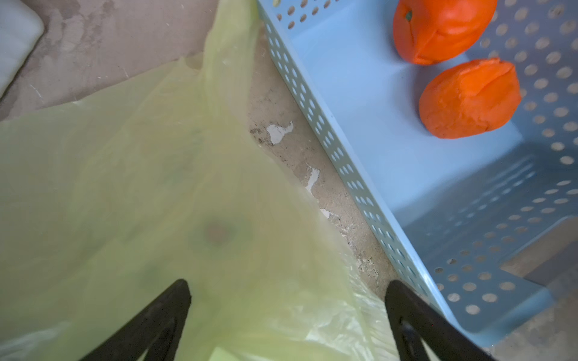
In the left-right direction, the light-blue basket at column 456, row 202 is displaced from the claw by 0.182 m right.
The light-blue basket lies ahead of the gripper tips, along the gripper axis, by 0.121 m.
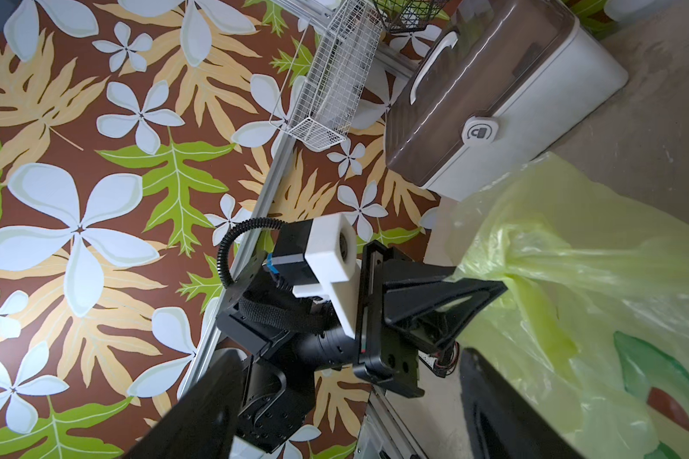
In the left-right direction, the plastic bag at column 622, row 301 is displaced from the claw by 0.137 m right.
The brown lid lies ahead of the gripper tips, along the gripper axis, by 0.356 m.
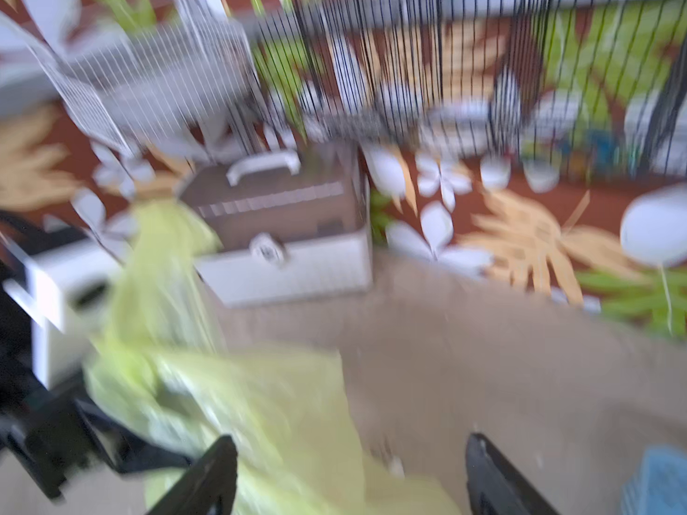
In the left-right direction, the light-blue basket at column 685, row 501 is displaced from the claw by 0.310 m right.
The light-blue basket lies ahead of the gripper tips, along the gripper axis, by 0.112 m.
